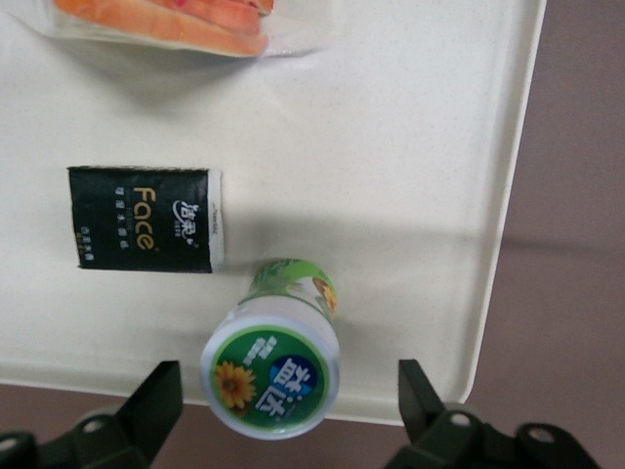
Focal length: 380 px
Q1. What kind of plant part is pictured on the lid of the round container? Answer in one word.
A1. Flower

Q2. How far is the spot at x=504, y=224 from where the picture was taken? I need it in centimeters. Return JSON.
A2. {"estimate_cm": 21.0}

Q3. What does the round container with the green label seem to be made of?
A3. It seems to be made of plastic.

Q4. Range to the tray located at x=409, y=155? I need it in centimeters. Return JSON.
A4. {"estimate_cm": 20.3}

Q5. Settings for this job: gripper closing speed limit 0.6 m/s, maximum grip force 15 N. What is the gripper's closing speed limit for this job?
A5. 0.6 m/s

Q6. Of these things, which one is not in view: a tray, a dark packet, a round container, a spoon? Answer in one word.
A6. Spoon

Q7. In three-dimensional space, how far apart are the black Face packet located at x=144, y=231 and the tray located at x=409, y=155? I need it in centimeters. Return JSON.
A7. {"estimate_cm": 14.4}

